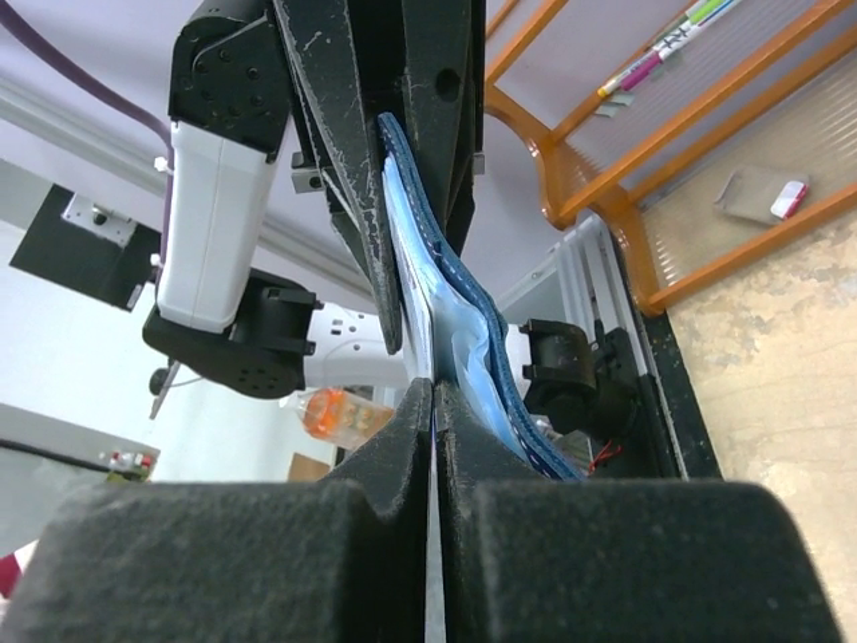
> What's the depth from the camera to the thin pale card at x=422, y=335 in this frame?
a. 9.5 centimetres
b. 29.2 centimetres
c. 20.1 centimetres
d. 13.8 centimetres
d
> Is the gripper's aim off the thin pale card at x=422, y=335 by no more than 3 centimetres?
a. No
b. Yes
b
